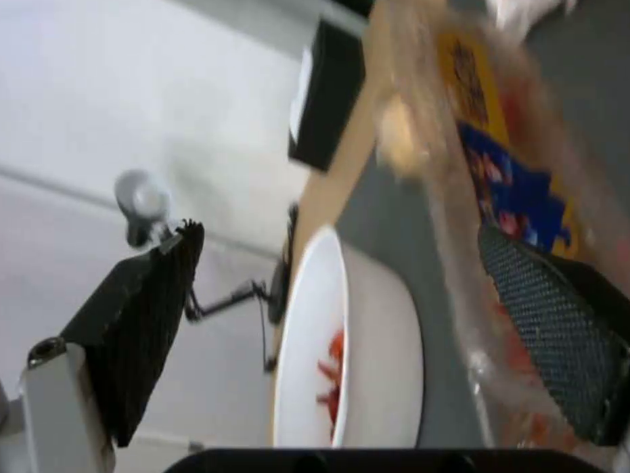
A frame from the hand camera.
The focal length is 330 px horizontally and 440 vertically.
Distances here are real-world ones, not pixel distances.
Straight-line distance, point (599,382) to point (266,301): 91 centimeters.
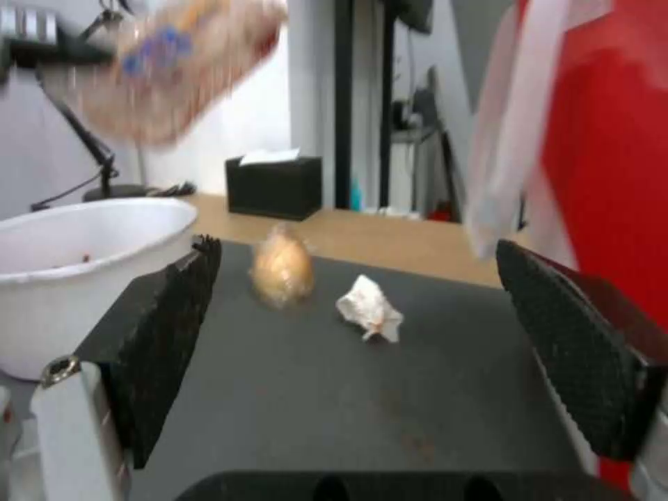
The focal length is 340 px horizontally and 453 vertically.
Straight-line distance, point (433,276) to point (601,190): 39 centimeters.
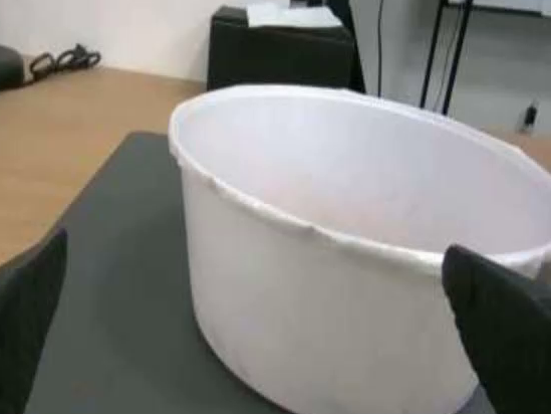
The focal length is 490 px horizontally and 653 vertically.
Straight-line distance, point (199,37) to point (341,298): 66 centimeters.
